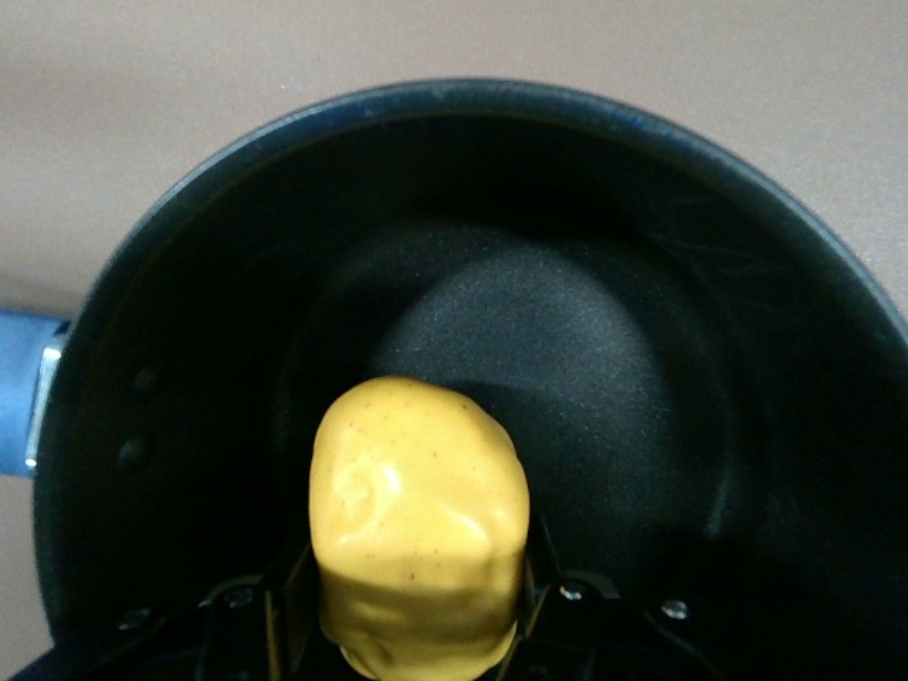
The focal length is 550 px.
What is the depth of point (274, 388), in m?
0.18
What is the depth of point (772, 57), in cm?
15.6
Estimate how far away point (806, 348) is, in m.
0.11
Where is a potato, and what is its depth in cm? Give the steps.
Location: (417, 519)
Edges: (309, 528), (528, 528)
Size in the image = 528 - 309 = 219 px
True size ≈ 4.9 cm
Depth = focal length × true size / size in the image = 550 × 4.9 / 219 = 12.3 cm
